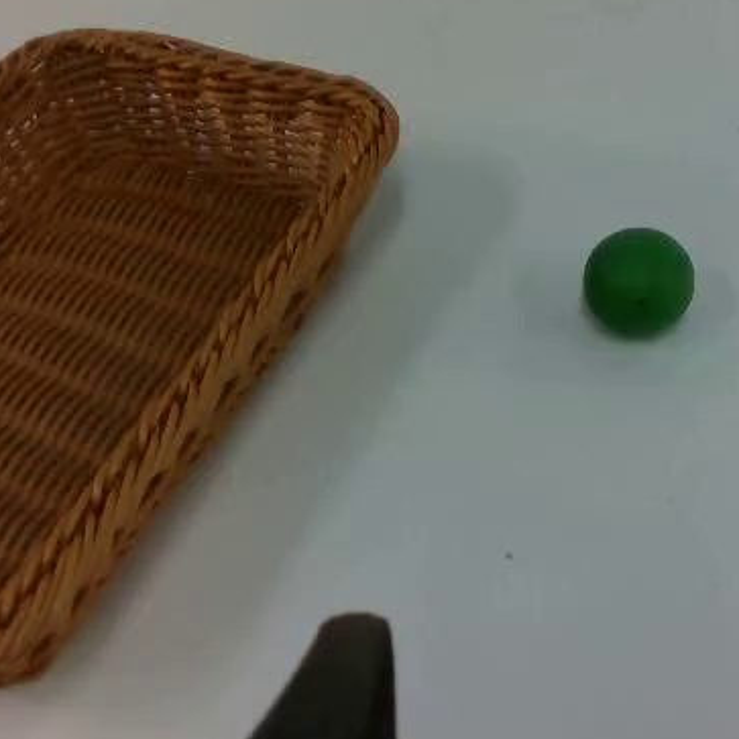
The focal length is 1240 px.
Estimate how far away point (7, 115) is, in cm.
54.7
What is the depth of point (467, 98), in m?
0.605
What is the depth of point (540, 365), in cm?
49.2
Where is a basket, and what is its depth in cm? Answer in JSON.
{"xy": [286, 251], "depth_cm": 46.0}
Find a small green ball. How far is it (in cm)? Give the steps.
Location: (638, 281)
Endpoints: (583, 283), (695, 283)
Span in pixels = 695 - 583 = 112 px
Physical span ≈ 4.3 cm
Distance = focal length × physical span / span in pixels = 1240 × 4.3 / 112 = 47.6 cm
